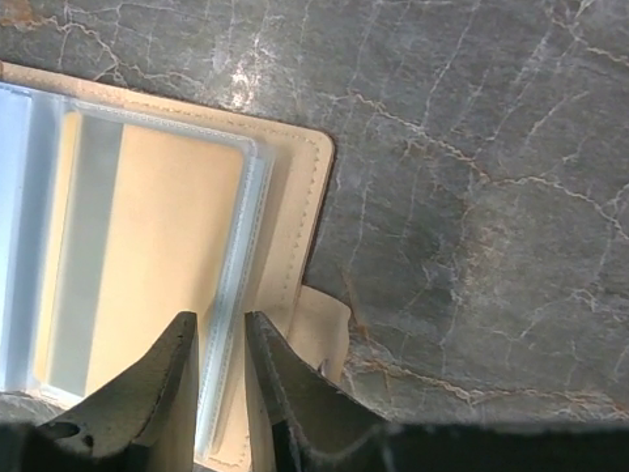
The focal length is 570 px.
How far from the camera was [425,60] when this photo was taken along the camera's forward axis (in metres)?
0.14

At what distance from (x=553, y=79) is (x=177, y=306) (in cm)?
11.1

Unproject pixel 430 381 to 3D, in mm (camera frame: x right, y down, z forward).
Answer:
(30, 39, 156)

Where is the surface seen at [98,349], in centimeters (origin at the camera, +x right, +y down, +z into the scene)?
(-6.6, 3.5, 16.5)

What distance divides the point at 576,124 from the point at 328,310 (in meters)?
0.07

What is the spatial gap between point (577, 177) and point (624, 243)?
0.02 m

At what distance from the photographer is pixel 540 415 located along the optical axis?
153mm

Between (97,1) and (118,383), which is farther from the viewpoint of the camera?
(97,1)

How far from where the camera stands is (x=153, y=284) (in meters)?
0.16

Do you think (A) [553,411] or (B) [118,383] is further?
(A) [553,411]

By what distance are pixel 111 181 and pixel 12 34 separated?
0.05 metres

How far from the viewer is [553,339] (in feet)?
0.49

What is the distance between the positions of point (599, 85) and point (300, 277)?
0.272 feet

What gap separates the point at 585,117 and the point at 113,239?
12.5cm

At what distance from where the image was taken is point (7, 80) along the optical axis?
16.1cm

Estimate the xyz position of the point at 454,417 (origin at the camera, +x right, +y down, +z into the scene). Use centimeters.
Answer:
(3.7, 4.9, 15.6)

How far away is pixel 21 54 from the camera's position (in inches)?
6.27

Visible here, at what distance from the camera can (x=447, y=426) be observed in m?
0.04

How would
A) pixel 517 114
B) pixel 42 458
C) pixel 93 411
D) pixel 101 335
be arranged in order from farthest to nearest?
pixel 101 335, pixel 517 114, pixel 93 411, pixel 42 458

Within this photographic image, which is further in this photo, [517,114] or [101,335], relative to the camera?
[101,335]

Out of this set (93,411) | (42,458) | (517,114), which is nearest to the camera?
(42,458)

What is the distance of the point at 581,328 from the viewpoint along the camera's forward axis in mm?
148

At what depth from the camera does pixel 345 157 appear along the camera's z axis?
15.0 centimetres
